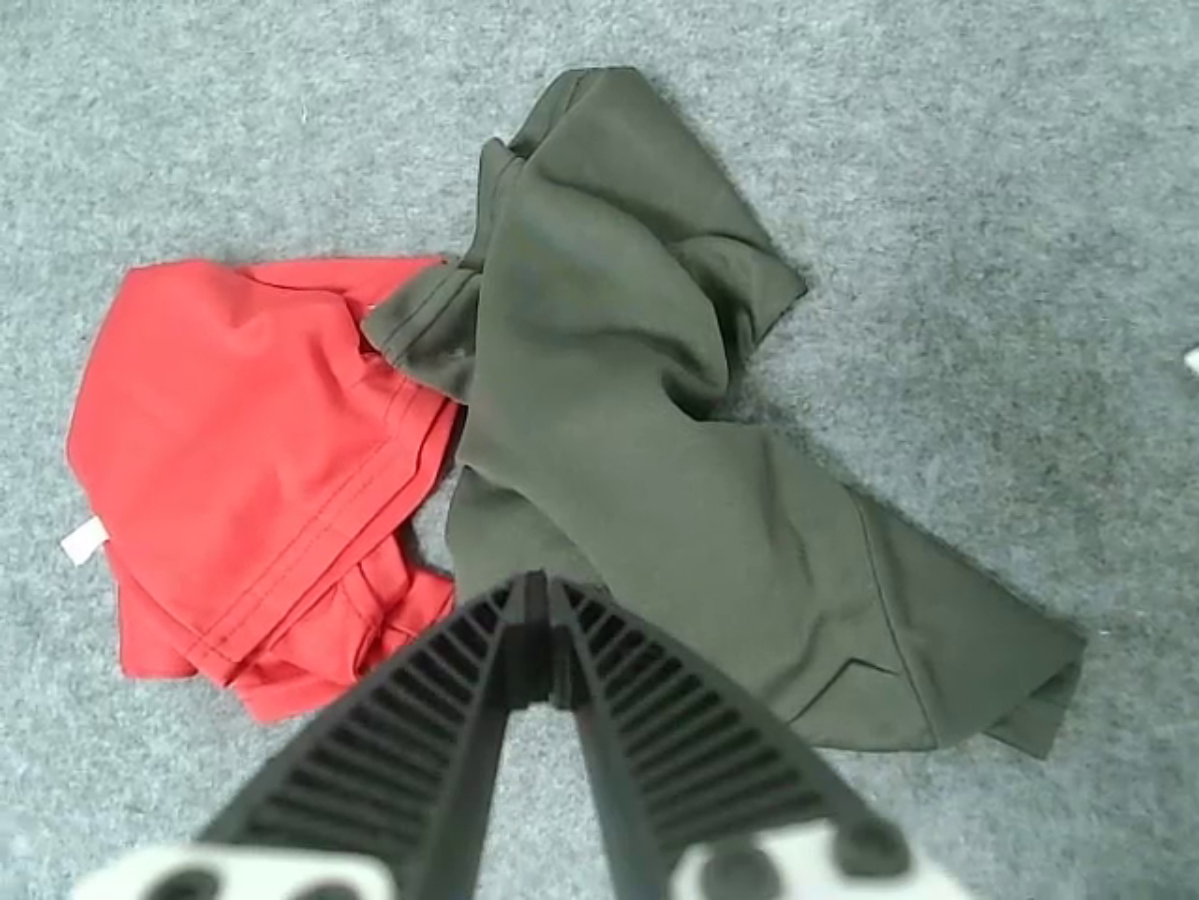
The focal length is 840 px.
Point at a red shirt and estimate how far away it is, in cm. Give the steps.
Position in the image: (244, 469)
Endpoints: (261, 265), (268, 721)
Size in the image = √((268 - 261)² + (721 - 265)²) = 456 px
True size ≈ 18.6 cm
Depth = focal length × true size / size in the image = 840 × 18.6 / 456 = 34.3 cm
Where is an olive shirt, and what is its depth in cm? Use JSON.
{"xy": [656, 430], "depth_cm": 25.5}
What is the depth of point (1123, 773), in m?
0.268
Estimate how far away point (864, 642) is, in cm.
28.2
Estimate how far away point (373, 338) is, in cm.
29.8
